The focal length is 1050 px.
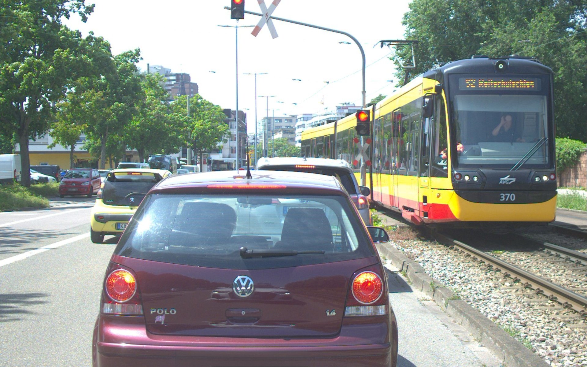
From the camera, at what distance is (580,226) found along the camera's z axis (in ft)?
79.8

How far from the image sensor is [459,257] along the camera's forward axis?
17.7m

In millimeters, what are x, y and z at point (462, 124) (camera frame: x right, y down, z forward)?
(3531, -1125, 21654)

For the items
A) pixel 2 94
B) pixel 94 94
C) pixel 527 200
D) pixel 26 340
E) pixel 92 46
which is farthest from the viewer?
pixel 94 94

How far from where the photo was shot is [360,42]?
3713 cm

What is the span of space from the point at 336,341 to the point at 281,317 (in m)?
0.30

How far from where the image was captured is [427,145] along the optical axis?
21513 mm

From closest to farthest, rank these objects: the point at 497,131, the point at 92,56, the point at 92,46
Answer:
the point at 497,131
the point at 92,56
the point at 92,46

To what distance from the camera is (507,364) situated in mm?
8316

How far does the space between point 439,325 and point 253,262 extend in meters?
5.38

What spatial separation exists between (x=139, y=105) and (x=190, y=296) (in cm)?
6919

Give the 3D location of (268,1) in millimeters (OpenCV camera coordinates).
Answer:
(-659, -5074, 29952)

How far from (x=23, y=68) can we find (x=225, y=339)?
44.0 m

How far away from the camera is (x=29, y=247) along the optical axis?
1906cm

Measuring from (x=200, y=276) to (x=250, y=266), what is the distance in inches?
13.4

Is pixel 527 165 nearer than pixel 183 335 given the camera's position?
No

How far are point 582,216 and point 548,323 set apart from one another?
18740mm

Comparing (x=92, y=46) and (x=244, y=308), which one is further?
(x=92, y=46)

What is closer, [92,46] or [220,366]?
[220,366]

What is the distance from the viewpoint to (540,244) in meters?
19.9

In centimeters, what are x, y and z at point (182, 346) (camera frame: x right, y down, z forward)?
(-54, 81, 516)

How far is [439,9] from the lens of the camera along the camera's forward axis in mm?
71056

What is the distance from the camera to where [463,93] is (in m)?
20.2
